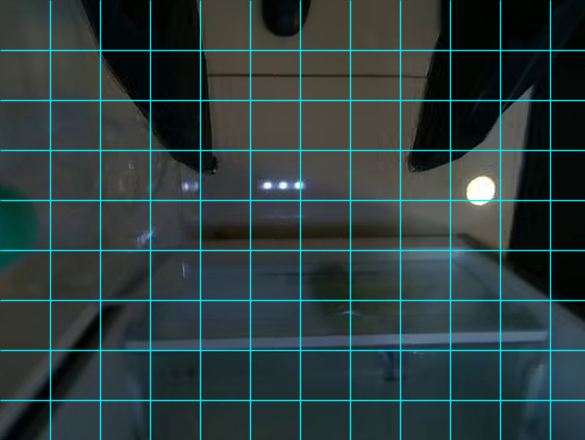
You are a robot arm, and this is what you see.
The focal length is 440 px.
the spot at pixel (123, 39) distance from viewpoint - 6.5 cm.
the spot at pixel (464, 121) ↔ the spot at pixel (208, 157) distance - 5.5 cm.
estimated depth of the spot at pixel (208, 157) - 10.0 cm.
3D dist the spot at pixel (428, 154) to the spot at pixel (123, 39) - 6.6 cm.
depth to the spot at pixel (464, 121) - 8.1 cm.
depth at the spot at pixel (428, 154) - 9.8 cm.
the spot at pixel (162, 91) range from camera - 7.4 cm.
